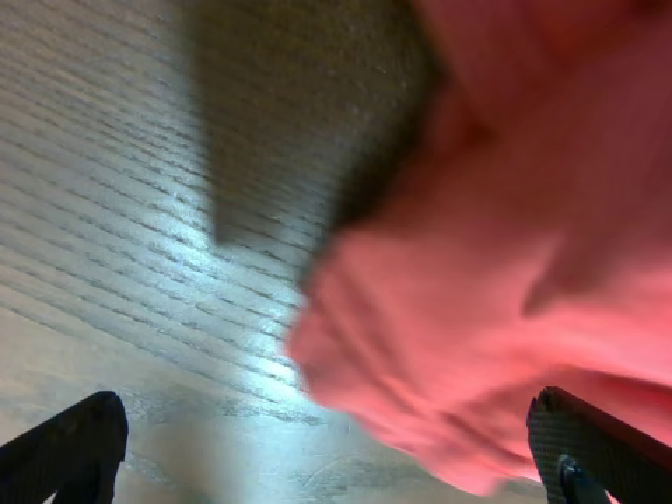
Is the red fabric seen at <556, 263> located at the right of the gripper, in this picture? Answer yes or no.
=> yes
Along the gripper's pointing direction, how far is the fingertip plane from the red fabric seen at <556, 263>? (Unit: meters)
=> Looks like 0.036 m.
